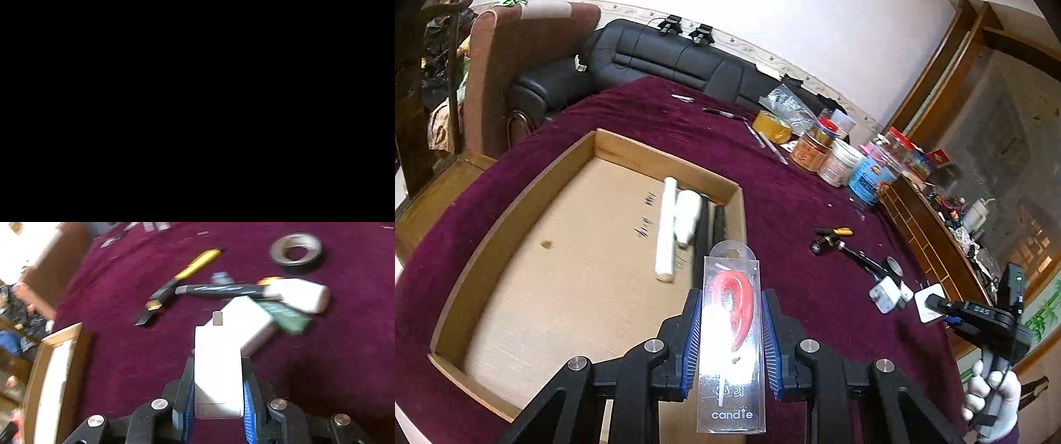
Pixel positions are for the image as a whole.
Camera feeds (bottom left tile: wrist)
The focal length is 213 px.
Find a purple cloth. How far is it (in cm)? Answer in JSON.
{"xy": [383, 358], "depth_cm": 13.6}
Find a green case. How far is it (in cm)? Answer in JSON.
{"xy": [289, 315], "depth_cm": 18.9}
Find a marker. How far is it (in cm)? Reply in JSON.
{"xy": [224, 290], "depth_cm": 23.2}
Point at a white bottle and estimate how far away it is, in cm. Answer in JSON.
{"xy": [301, 294], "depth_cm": 18.1}
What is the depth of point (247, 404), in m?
0.086
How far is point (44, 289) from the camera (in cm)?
104.7
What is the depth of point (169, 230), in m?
0.428
